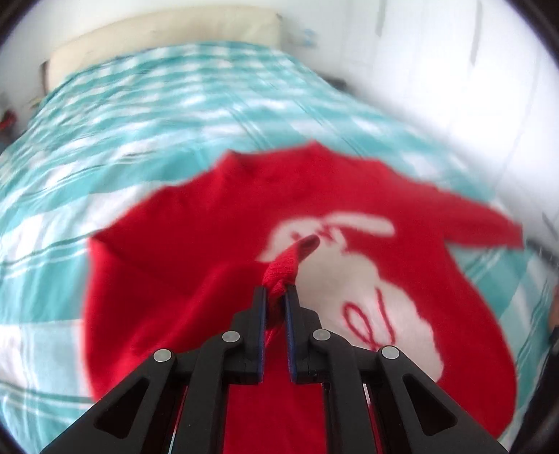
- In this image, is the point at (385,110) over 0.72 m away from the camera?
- yep
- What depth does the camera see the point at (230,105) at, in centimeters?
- 52.3 cm
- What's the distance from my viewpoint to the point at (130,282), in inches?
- 5.5 in
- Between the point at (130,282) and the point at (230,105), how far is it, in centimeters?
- 53.1 cm
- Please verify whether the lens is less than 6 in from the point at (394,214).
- nope
